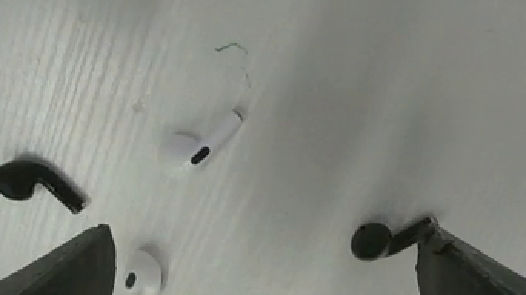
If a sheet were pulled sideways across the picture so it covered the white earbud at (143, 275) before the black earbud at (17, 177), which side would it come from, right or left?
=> Right
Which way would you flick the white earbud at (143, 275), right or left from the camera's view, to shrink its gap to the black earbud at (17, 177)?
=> Left
